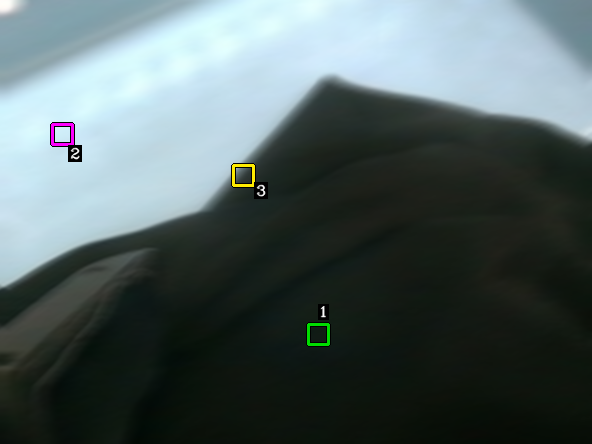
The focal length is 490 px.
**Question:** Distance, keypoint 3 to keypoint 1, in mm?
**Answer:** Around 50 millimetres, point to point.

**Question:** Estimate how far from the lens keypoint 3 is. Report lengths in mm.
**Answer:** I'd estimate 128 millimetres.

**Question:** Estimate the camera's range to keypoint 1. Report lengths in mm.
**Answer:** Keypoint 1 sits about 97 millimetres away.

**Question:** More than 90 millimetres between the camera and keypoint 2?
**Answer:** Yep

